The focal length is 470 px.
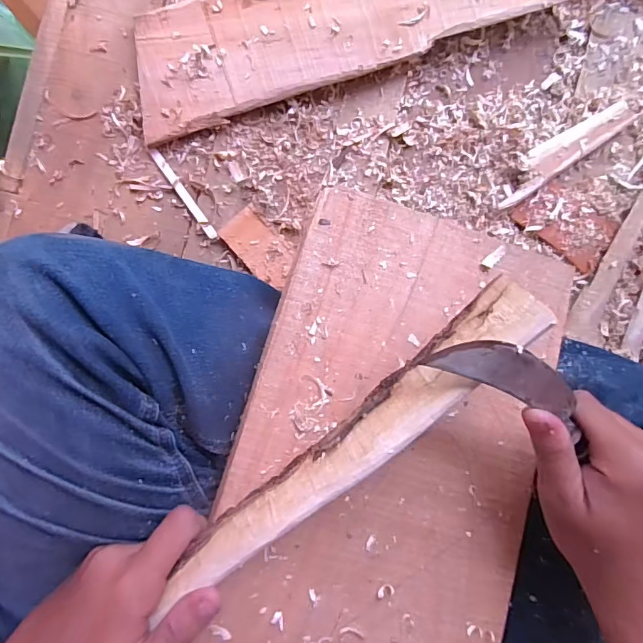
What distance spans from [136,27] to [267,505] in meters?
0.445

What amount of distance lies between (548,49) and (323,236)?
395 millimetres

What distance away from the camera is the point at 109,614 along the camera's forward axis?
0.252 m

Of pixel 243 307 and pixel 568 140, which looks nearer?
pixel 243 307

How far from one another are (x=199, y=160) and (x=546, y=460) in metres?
0.396

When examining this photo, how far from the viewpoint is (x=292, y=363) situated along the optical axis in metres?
0.302

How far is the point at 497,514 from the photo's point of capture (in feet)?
1.083

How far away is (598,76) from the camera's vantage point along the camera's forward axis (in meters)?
0.498

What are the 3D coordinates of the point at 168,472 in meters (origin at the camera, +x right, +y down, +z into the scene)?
(-0.091, 0.087, 0.285)

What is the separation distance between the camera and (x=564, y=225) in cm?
50.1

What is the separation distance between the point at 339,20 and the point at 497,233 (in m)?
0.272

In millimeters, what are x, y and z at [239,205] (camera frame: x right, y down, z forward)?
(-86, -122, 473)

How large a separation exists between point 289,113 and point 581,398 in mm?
369

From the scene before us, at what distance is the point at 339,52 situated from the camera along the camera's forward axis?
1.433ft

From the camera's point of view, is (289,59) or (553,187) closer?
(289,59)

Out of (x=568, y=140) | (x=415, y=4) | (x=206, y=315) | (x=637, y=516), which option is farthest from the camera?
(x=568, y=140)

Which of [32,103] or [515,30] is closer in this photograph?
[32,103]

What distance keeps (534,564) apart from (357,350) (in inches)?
7.56

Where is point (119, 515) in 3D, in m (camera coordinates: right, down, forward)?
(-0.117, 0.110, 0.281)

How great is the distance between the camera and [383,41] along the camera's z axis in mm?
437

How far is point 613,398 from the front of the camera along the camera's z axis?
33.7cm

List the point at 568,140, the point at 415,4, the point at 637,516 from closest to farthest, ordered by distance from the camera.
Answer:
the point at 637,516
the point at 415,4
the point at 568,140

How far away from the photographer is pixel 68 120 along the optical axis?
44.1 centimetres
